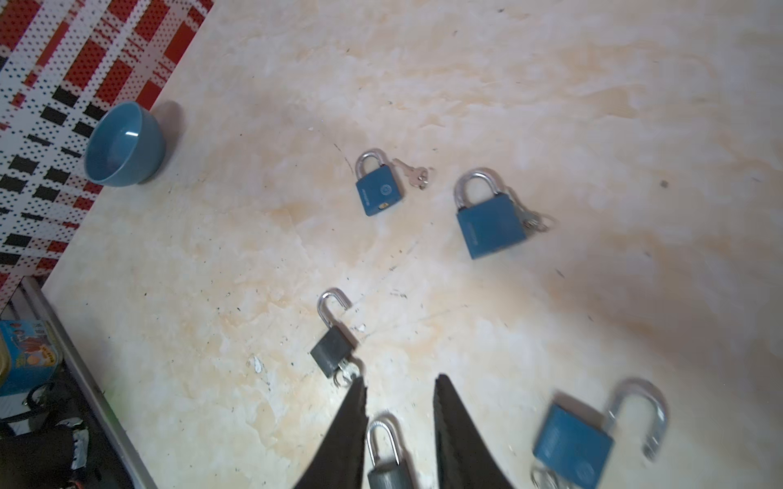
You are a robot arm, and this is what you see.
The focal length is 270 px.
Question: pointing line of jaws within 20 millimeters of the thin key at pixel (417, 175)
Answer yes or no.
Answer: No

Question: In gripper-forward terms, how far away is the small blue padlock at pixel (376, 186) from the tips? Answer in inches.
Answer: 7.6 inches

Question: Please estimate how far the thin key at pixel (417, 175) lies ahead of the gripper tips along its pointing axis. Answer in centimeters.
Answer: 20.1 centimeters

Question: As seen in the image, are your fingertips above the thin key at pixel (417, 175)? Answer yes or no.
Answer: No

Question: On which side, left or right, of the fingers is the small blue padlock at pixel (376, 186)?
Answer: Left

